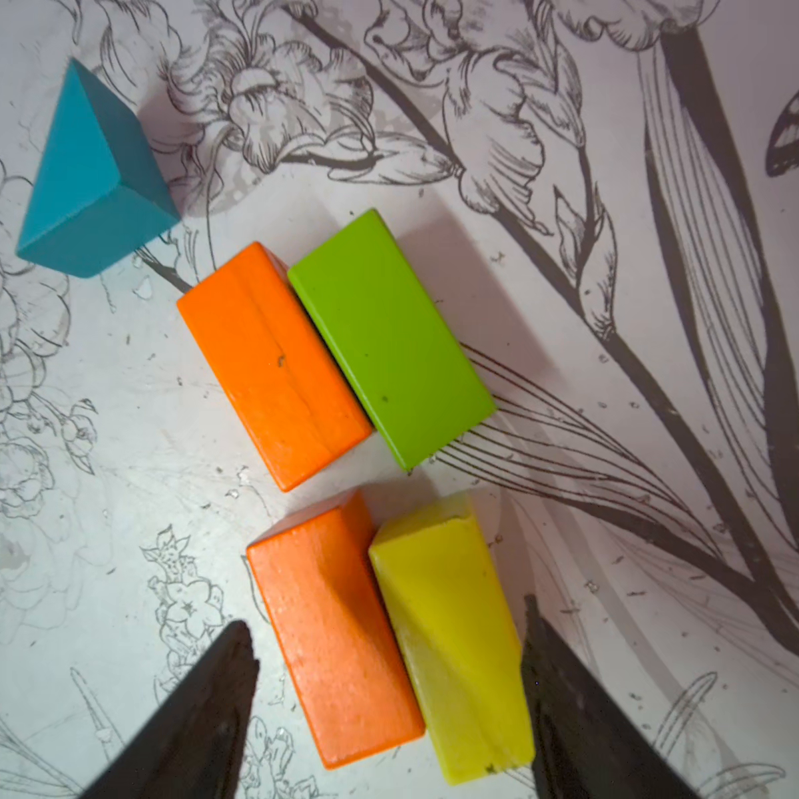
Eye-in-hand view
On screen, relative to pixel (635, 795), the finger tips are higher.
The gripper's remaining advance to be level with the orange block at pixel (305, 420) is 1.8 inches.
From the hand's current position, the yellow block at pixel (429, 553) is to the right.
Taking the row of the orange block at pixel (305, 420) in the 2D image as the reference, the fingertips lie below it.
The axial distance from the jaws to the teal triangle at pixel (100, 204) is 3.2 inches.
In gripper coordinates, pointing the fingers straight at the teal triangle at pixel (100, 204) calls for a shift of 3.4 inches left and 2.9 inches up.
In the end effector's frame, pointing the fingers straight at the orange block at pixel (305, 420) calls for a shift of 0.9 inches left and 1.0 inches up.
